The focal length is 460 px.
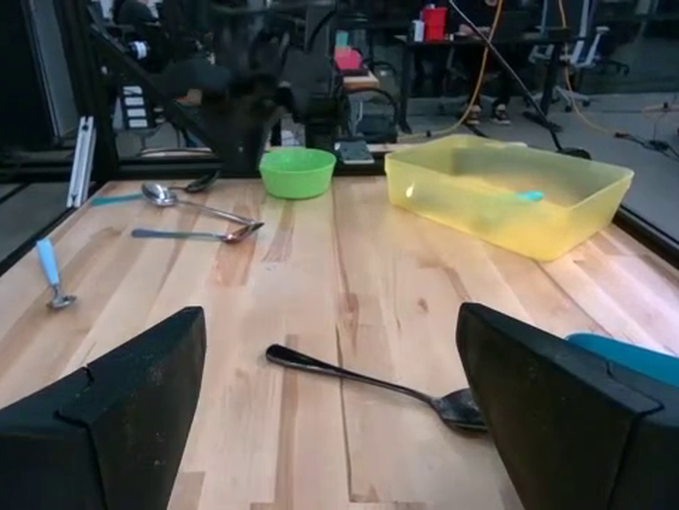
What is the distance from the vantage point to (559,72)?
452.7cm

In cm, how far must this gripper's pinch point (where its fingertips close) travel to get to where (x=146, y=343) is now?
4.5

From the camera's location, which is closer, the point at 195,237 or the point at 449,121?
the point at 195,237

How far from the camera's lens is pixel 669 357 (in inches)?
10.94

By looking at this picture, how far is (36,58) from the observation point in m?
2.686

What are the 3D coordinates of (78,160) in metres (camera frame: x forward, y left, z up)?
(0.664, 0.397, 0.143)

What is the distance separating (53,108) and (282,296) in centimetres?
314.4

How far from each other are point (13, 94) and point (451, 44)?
307.0 cm

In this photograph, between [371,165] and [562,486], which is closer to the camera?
[562,486]

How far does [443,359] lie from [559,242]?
21.9cm

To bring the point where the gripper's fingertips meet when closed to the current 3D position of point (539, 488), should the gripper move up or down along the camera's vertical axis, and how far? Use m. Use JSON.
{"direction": "down", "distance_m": 0.025}

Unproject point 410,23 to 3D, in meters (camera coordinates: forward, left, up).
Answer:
(3.580, -0.541, 1.779)

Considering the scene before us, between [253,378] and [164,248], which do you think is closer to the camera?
[253,378]

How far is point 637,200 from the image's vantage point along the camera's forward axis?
2.787 metres

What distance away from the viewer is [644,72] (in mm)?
4723

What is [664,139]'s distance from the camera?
374.5 centimetres

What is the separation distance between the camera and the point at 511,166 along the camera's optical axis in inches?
27.44

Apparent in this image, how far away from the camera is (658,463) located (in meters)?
0.064

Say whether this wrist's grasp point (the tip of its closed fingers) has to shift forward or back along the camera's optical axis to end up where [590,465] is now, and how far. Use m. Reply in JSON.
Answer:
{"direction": "back", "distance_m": 0.034}

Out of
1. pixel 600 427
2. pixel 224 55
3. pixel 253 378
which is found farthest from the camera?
pixel 224 55

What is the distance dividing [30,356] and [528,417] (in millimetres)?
404

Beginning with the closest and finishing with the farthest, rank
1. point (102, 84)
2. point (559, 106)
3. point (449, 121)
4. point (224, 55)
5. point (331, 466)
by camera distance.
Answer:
point (331, 466) → point (224, 55) → point (102, 84) → point (449, 121) → point (559, 106)

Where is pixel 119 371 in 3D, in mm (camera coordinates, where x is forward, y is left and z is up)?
(71, 35, -19)

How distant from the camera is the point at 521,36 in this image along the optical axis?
367.4cm

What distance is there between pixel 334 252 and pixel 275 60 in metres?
0.219

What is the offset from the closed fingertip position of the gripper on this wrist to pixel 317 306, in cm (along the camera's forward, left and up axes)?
(33.0, 2.2, -3.1)

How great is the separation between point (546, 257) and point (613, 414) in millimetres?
484
